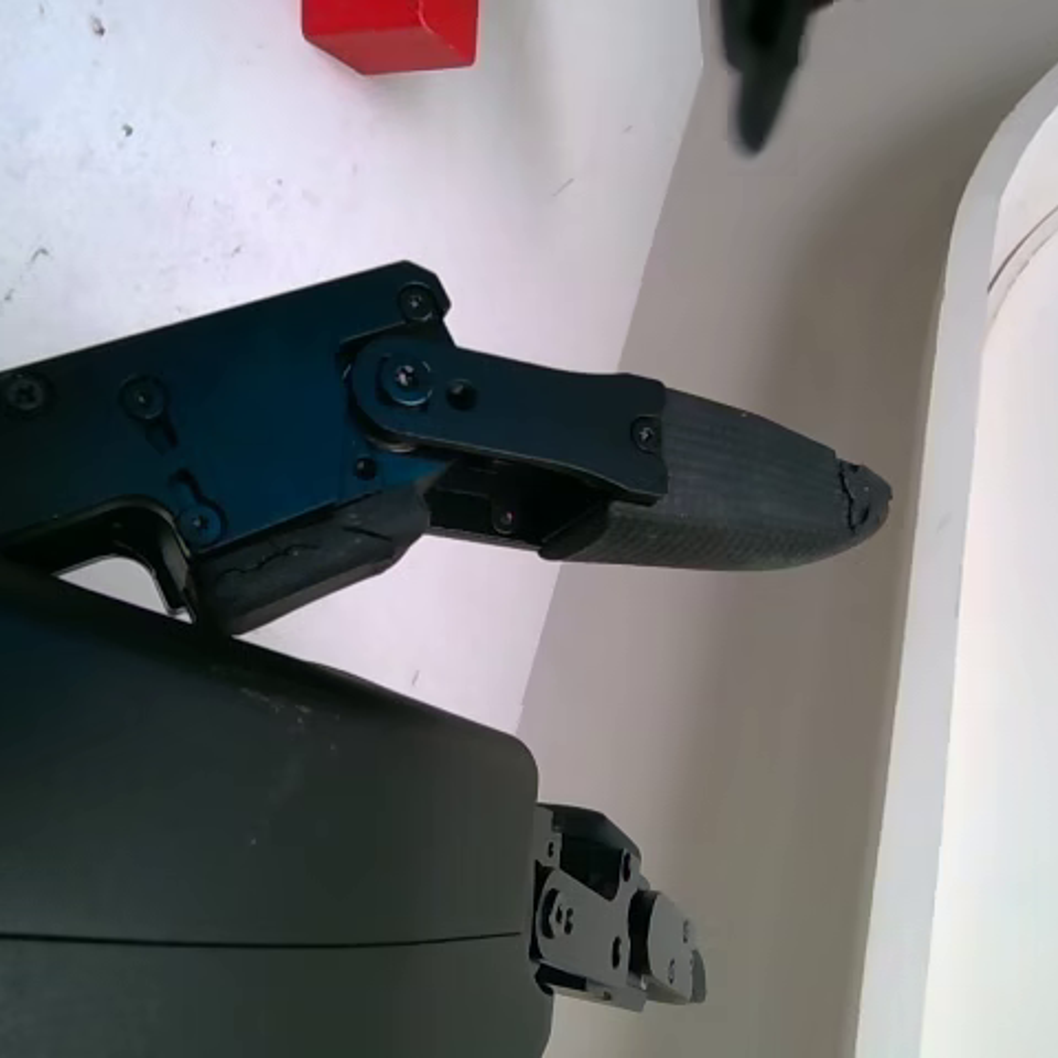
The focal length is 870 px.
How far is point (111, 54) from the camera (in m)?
0.245
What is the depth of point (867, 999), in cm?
56.6
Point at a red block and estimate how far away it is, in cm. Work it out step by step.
Position in the image: (395, 34)
Edge pixels: (305, 37), (477, 37)
Apparent span = 477 - 305 = 172 px
Actual span ≈ 6.5 cm
Distance from the camera = focal length * actual span / apparent span = 870 * 6.5 / 172 = 32.9 cm
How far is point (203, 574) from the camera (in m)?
0.079
